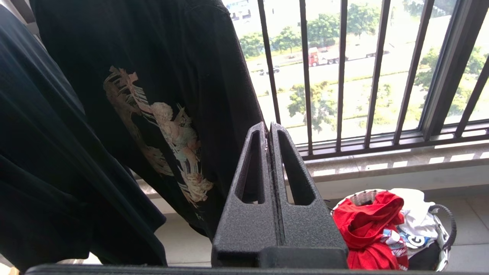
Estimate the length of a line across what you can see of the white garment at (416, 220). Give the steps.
True size ≈ 20.9 cm
Opposite edges: (410, 189), (423, 249)
Apparent size = √((423 − 410)² + (249 − 189)²) = 61 px
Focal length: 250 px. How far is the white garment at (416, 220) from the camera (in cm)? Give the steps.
Depth = focal length × true size / apparent size = 250 × 20.9 / 61 = 85.7 cm
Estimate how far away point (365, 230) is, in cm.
81.9
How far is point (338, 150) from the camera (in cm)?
115.8
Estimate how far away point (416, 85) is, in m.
0.982
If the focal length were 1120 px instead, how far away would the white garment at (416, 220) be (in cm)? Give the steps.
Depth = focal length × true size / apparent size = 1120 × 20.9 / 61 = 383.7 cm
